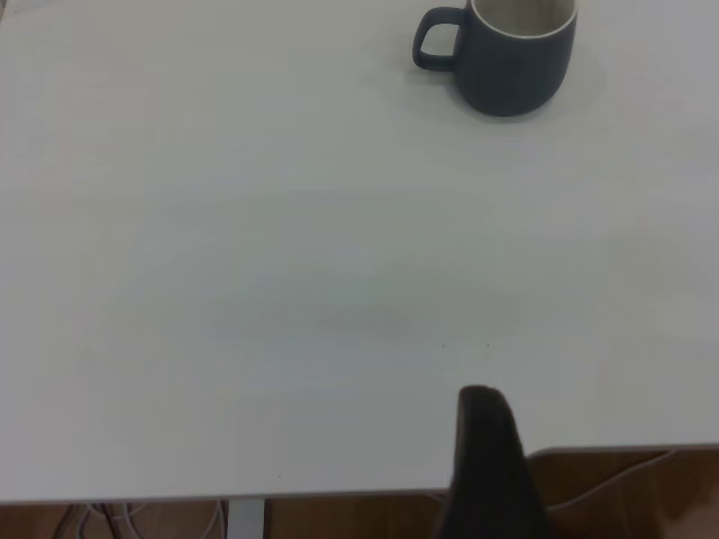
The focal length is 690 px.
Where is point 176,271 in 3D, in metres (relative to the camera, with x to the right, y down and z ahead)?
(-0.141, -0.005, 0.512)

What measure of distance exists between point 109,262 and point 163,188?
0.07 metres

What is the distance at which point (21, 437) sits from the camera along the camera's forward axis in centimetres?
46.1

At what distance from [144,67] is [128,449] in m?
0.33

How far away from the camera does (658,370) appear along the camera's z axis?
47.1 cm

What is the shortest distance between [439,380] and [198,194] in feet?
0.78

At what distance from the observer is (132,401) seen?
469mm

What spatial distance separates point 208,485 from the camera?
0.44m

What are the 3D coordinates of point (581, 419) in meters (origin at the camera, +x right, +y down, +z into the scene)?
(0.141, 0.094, 0.457)

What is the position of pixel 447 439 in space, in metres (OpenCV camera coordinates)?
(0.053, 0.106, 0.452)

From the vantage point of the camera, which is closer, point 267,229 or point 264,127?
point 267,229

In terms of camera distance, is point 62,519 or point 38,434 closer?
point 38,434

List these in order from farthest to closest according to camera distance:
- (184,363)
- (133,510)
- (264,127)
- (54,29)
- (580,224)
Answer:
1. (133,510)
2. (54,29)
3. (264,127)
4. (580,224)
5. (184,363)

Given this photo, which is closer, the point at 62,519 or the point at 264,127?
the point at 264,127

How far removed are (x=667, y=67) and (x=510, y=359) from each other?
0.30m

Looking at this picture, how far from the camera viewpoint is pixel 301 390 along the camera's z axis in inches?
18.49

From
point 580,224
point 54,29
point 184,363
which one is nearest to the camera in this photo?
point 184,363

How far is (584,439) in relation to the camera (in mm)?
451

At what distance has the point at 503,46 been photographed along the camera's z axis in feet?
1.62

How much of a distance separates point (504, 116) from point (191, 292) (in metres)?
0.29

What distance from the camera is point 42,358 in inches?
19.08

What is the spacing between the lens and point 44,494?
444 millimetres

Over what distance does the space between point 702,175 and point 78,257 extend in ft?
1.58
